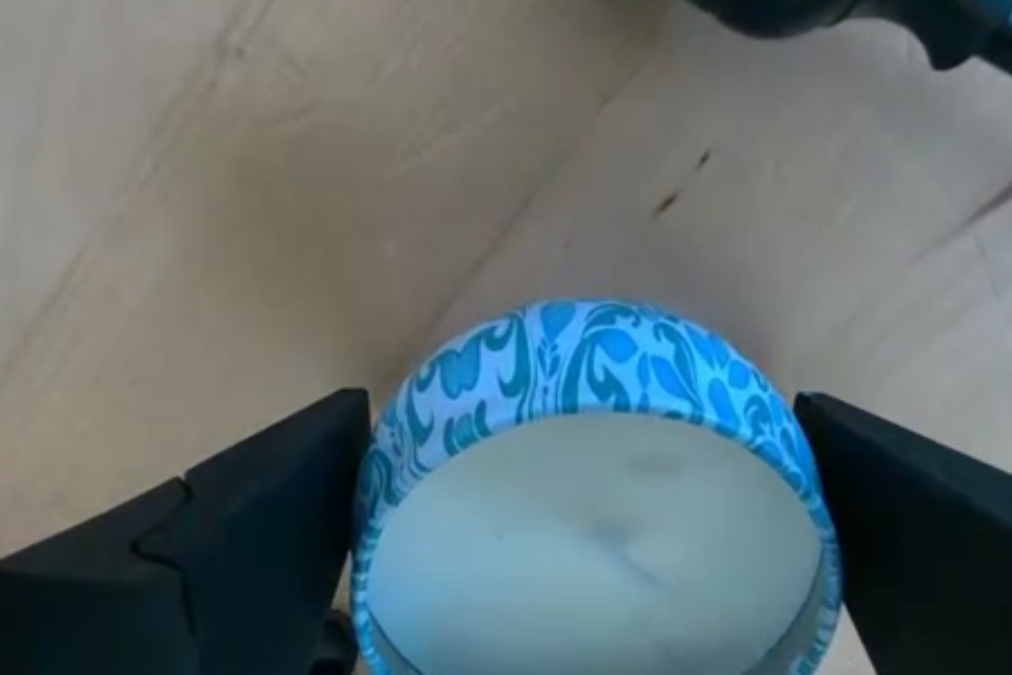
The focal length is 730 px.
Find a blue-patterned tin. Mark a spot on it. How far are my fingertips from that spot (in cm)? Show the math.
Where the fingertips would meet: pixel (578, 422), depth ≈ 11.0 cm
Blue-patterned tin: pixel (597, 502), depth ≈ 9.5 cm
Ahead = object depth - fingertip depth = 9.5 - 11.0 = -1.5 cm
Right of the fingertips ≈ 0.1 cm
Down from the fingertips ≈ 0.8 cm
Straight-line distance = √(ahead² + right² + down²) = √((-1.5)² + 0.1² + 0.8²) = 1.7 cm
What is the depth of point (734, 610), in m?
0.099
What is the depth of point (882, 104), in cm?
9.6
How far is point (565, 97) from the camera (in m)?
0.095
